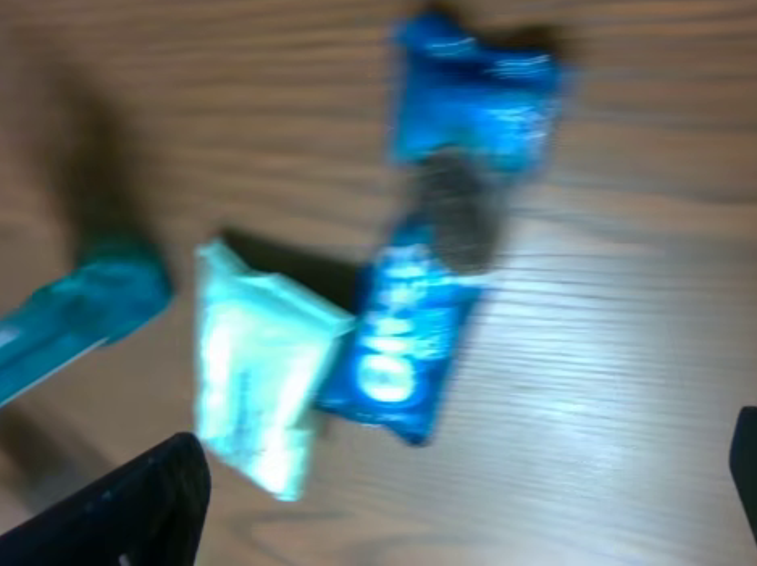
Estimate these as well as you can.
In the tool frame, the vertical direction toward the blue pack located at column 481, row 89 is up.
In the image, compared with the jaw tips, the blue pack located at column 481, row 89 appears higher.
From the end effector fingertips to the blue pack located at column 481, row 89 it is 135 mm.
